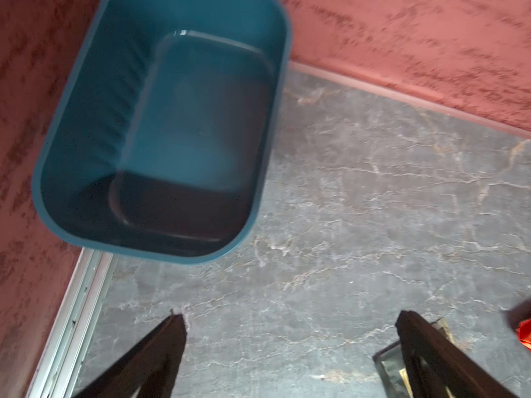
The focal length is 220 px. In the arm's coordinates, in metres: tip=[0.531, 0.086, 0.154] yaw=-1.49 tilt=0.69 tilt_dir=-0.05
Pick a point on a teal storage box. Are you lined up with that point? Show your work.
Teal storage box: at (197, 131)
Going straight down, the gripper lands at: (277, 280)
Error right in the picture ≈ -0.090 m
Error up in the picture ≈ 0.149 m
Picture right, in the arm's axes = (cos(yaw), sin(yaw)) = (cos(-1.49), sin(-1.49)) = (0.081, -0.997)
Picture up, in the arm's axes = (-sin(yaw), cos(yaw)) = (0.997, 0.081)
Move = error right × picture right + error up × picture up = -0.090 × (0.081, -0.997) + 0.149 × (0.997, 0.081) = (0.141, 0.102) m
Target = tip + move = (0.531, 0.086) + (0.141, 0.102) = (0.672, 0.188) m
Distance to move = √(0.141² + 0.102²) = 0.174 m
Lined up (within 0.02 m)? 0.174 ≥ 0.02, so no
